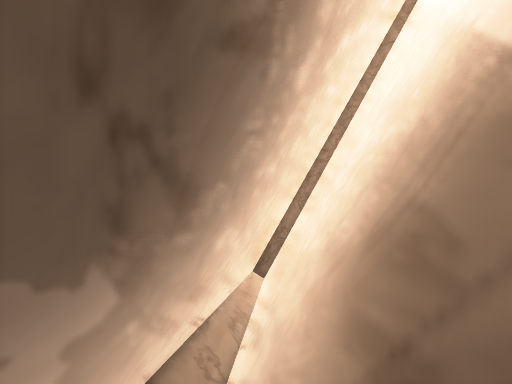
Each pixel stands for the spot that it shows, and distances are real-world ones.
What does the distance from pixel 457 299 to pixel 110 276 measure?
127 millimetres

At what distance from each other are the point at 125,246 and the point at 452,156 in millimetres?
140

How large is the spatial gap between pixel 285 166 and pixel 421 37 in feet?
0.96

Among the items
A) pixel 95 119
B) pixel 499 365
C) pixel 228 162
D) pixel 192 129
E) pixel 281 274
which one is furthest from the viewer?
pixel 281 274

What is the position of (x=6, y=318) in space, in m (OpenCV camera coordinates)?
(-0.077, 0.039, 0.066)

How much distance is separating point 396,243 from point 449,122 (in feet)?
0.20

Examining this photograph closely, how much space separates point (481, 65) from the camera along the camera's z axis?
0.307ft

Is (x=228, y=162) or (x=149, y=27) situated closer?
(x=149, y=27)

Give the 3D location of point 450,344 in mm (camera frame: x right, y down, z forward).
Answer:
(39, 31, 43)

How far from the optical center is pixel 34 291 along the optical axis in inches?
2.76

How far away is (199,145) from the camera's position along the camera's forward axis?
114 millimetres

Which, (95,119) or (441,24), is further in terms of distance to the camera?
(441,24)

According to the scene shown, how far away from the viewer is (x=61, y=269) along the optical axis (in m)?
0.07

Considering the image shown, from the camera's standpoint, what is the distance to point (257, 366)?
203 millimetres

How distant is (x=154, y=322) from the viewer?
192 millimetres

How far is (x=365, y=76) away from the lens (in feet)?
6.12

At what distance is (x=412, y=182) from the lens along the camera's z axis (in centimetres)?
9.7

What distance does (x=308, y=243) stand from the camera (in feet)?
1.04

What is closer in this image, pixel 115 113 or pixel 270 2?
pixel 115 113

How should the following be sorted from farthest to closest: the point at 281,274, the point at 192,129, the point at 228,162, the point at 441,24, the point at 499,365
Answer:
1. the point at 281,274
2. the point at 441,24
3. the point at 228,162
4. the point at 192,129
5. the point at 499,365

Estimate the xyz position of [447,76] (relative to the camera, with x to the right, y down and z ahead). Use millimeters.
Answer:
(114, -69, 128)

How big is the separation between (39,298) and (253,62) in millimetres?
140

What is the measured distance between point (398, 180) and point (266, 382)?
15.8 centimetres
